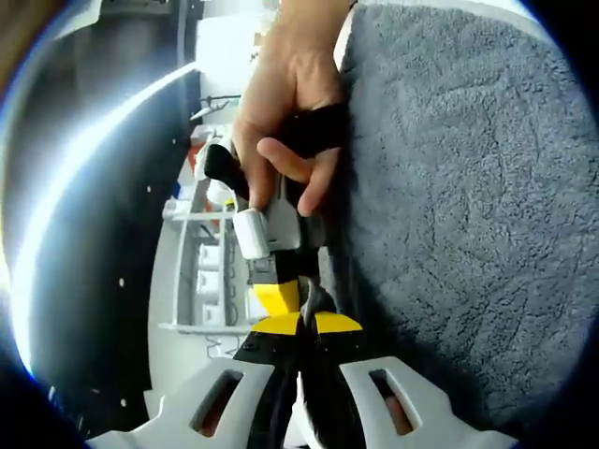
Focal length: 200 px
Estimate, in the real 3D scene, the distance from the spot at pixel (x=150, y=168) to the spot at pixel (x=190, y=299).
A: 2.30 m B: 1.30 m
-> A
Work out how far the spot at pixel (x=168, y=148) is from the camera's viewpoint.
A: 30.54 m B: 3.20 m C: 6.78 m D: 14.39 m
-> B
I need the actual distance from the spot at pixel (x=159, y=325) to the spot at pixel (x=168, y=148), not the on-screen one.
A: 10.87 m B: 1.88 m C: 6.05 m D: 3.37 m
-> D
